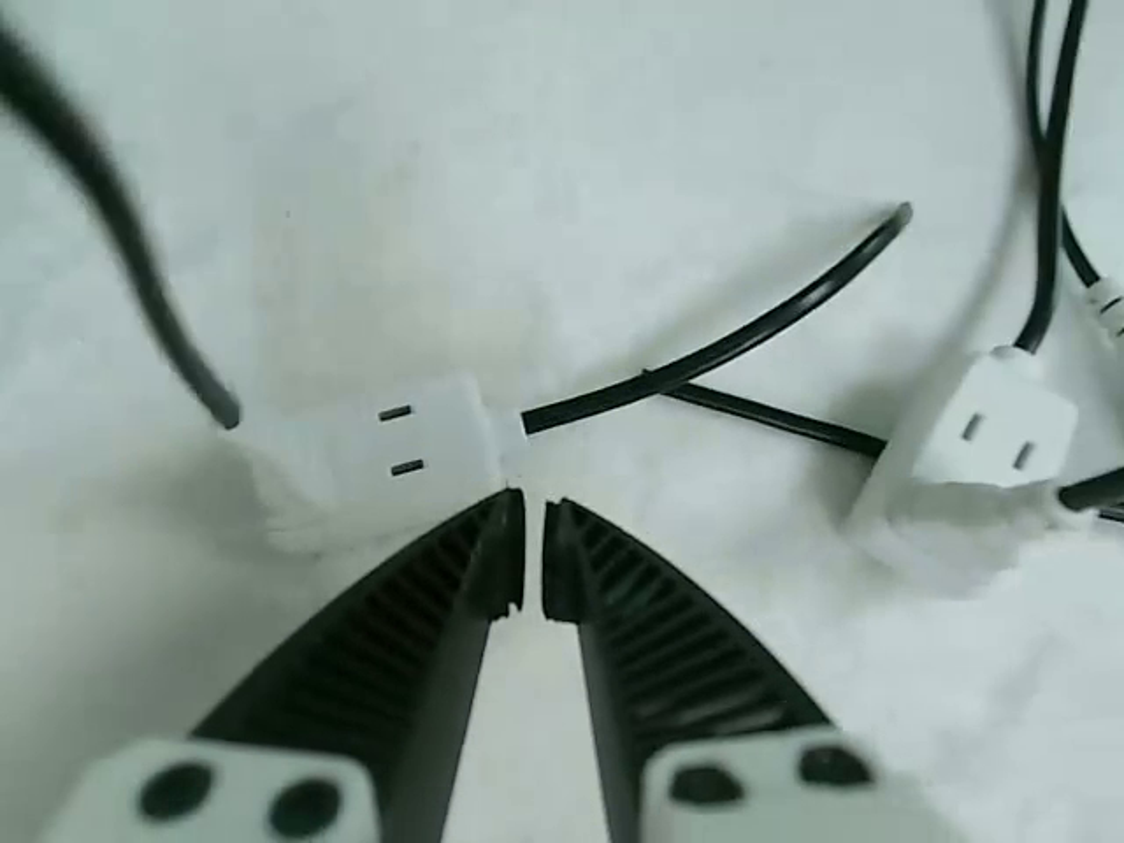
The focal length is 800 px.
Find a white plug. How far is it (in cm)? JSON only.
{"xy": [942, 513], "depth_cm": 15.3}
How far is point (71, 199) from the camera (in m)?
0.21
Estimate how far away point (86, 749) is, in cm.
16.4
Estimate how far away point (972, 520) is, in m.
0.15
